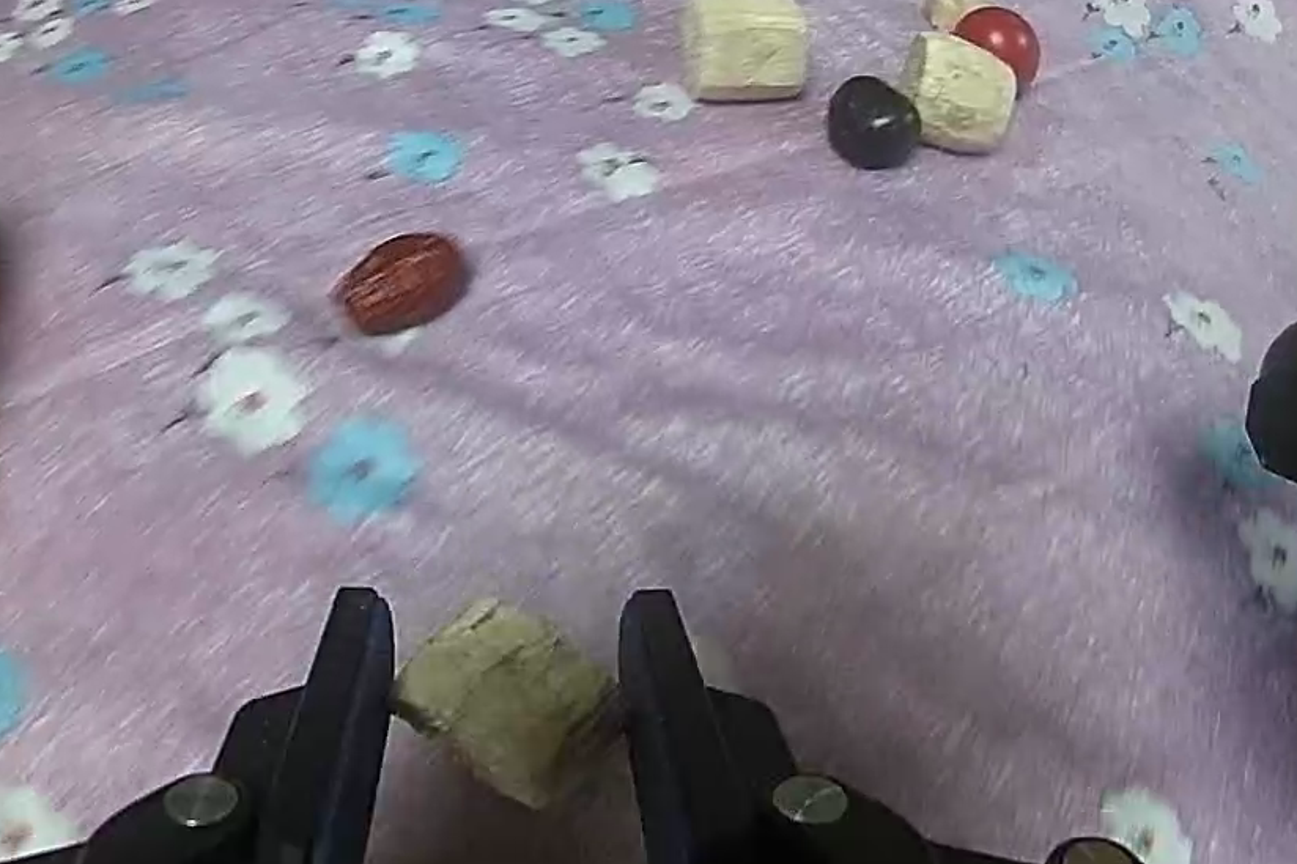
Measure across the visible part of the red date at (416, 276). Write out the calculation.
True span ≈ 2.9 cm
Edge pixels: (340, 315), (464, 253)
Span in the image = √((464 - 340)² + (315 - 253)²) = 139 px
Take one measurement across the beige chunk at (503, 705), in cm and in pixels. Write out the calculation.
True span ≈ 2.0 cm
Edge pixels: (459, 762), (560, 633)
Span in the image = √((560 - 459)² + (762 - 633)²) = 164 px
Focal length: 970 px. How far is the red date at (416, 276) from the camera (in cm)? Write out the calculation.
Distance = focal length × true span / span in the image = 970 × 2.9 / 139 = 20.2 cm
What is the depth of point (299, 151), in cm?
24.4
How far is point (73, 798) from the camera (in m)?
0.139
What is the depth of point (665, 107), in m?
0.253
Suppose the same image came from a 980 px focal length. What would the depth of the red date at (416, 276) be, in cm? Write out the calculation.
Distance = focal length × true span / span in the image = 980 × 2.9 / 139 = 20.4 cm
